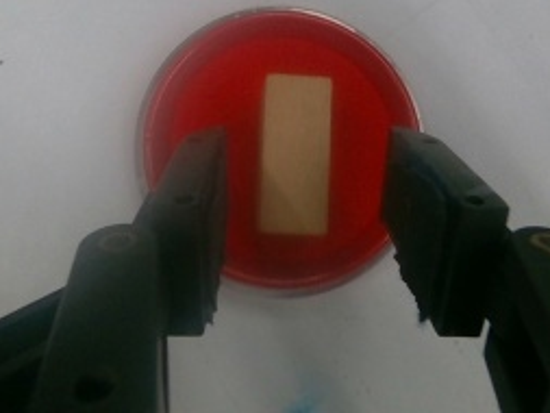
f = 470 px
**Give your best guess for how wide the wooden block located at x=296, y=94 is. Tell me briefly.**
About 1.5 centimetres across.

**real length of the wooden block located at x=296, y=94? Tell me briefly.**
Probably 3.6 centimetres.

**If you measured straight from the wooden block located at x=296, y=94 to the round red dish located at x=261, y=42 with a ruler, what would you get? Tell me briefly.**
About 3.1 centimetres.

